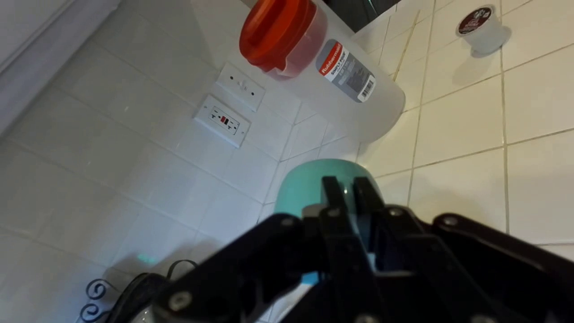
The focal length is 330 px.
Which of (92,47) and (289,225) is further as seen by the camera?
(92,47)

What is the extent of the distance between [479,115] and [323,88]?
198 millimetres

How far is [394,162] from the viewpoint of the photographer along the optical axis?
46.9 cm

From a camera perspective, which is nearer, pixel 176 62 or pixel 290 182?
pixel 290 182

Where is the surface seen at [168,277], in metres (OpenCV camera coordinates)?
(-0.201, 0.193, 0.552)

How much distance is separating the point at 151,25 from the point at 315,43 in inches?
15.30

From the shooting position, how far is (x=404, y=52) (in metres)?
0.597

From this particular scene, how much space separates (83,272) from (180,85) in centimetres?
36.8

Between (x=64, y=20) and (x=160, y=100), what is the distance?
0.607ft

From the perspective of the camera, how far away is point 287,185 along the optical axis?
0.671ft

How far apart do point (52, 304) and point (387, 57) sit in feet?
2.239

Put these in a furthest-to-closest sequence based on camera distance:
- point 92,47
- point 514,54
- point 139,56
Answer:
point 139,56
point 92,47
point 514,54

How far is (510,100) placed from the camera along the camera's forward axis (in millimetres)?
373

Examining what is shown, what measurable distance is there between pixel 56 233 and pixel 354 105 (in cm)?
47.4

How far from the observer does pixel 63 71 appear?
1.756ft

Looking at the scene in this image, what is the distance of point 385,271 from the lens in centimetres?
12.3

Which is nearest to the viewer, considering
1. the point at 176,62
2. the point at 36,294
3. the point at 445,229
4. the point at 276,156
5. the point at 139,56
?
the point at 445,229

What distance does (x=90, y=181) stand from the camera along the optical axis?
523 mm

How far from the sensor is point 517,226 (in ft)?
0.981

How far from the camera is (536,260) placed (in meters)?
0.099

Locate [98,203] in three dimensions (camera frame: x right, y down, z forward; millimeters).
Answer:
(-300, 66, 522)

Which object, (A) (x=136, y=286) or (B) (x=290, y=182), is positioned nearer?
(B) (x=290, y=182)

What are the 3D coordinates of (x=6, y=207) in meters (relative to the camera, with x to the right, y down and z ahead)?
(-0.390, 0.063, 0.456)
